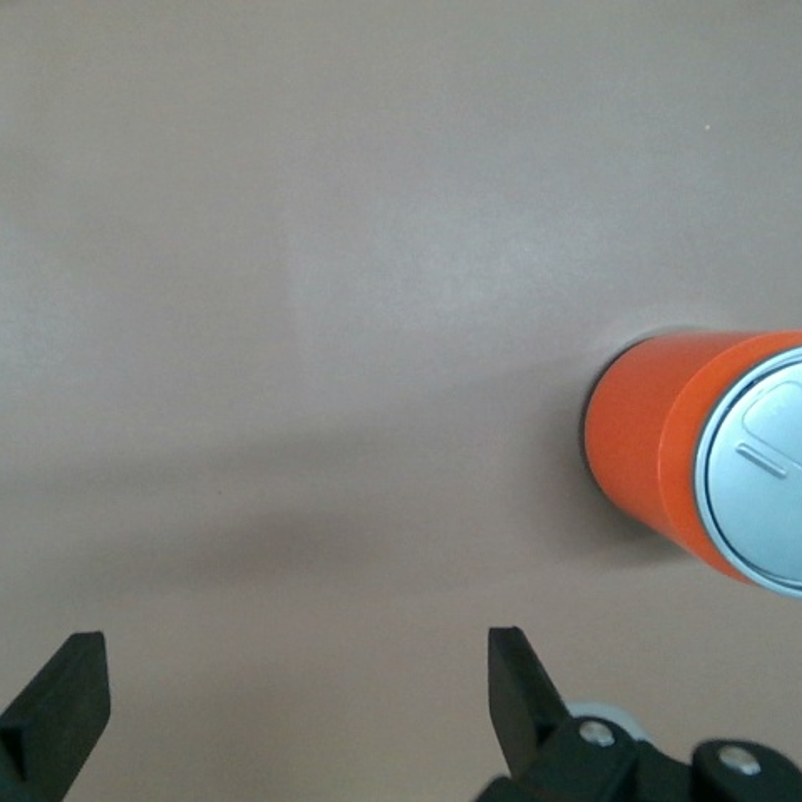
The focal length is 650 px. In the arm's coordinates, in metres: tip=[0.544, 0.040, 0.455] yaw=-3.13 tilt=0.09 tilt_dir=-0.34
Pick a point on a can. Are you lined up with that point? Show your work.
Can: pixel (729, 438)
Where the gripper would land: (367, 425)
Gap right in the image ≈ 0.236 m
Gap up in the image ≈ 0.014 m (measured parallel to the ground, though from here the point appears below the landing spot)
Image right, in the arm's axes = (cos(yaw), sin(yaw)) = (cos(-3.13), sin(-3.13)) = (-1.000, -0.012)
Image up, in the arm's axes = (-sin(yaw), cos(yaw)) = (0.012, -1.000)
Move = gap right · image right + gap up · image up = 0.236 · (-1.000, -0.012) + 0.014 · (0.012, -1.000) = (-0.236, -0.017) m
Target = tip + move = (0.544, 0.040) + (-0.236, -0.017) = (0.308, 0.023) m
Length of the move = √((-0.236)² + (-0.017)²) = 0.237 m
Lined up (within 0.02 m)? 0.237 ≥ 0.02, so no
